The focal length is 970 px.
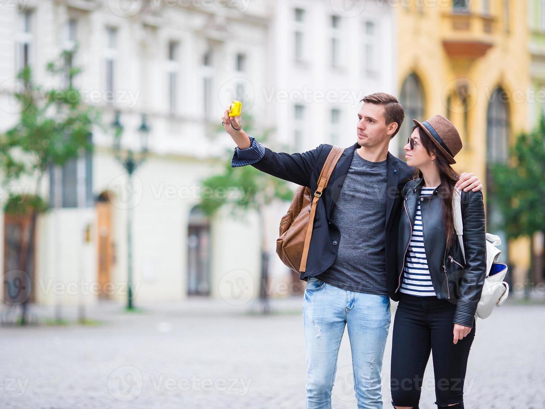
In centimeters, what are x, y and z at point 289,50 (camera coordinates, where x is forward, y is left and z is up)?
(3241, -58, 515)

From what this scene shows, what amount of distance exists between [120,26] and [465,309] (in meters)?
23.3

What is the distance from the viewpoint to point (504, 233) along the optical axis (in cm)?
3024

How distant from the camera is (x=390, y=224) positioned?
4.95m

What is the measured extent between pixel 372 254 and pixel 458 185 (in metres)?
0.58

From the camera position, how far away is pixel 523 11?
4017cm

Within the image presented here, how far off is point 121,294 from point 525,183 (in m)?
12.1

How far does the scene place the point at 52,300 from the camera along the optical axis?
80.5ft

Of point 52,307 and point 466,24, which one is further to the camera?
point 466,24

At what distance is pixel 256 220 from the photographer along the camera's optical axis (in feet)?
105

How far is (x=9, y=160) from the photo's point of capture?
17.2m

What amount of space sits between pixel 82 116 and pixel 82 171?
14.1 feet

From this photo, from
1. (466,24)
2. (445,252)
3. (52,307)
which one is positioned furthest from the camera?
(466,24)

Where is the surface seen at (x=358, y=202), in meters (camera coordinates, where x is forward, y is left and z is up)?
(4.96, -0.44, 0.01)

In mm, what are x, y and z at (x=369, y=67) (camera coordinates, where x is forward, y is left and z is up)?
(36248, -3636, 5098)

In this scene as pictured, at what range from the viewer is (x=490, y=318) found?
2083 cm

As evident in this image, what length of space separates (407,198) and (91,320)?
14881 millimetres

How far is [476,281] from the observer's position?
4.87 meters

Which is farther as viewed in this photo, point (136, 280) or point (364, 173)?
point (136, 280)

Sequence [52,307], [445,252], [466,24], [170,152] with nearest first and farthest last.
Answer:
[445,252]
[52,307]
[170,152]
[466,24]

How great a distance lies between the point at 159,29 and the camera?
28.1 metres

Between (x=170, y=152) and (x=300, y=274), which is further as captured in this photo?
(x=170, y=152)

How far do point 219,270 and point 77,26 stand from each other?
28.8 feet
